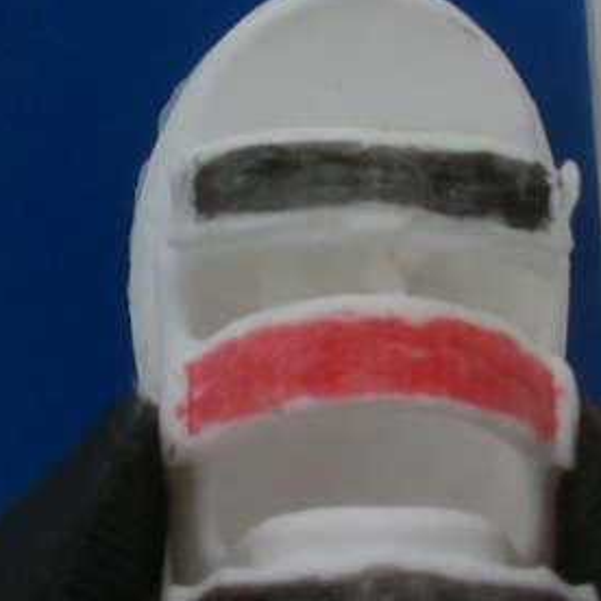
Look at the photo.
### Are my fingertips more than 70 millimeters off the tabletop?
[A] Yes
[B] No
B

